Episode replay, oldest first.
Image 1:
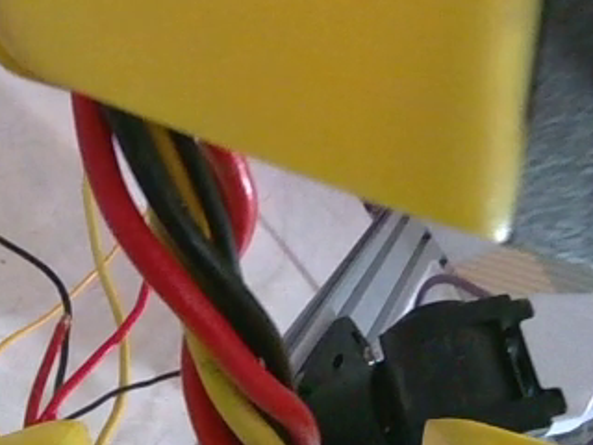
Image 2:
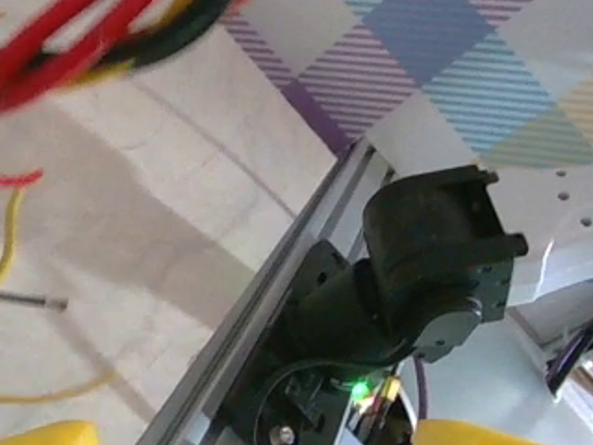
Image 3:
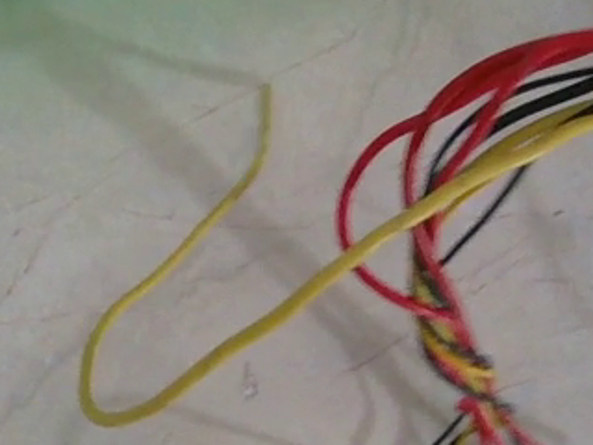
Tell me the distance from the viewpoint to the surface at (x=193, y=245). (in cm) approximately 23.9 cm
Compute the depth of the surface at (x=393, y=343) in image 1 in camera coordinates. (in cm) approximately 38.1 cm
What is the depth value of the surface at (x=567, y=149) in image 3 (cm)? approximately 27.4 cm
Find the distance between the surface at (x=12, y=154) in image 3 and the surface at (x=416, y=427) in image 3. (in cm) approximately 16.0 cm
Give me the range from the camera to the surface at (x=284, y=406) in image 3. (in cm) approximately 23.9 cm
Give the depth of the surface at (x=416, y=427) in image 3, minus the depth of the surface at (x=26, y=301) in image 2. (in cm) -9.0 cm
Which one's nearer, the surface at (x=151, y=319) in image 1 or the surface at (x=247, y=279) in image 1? the surface at (x=151, y=319) in image 1
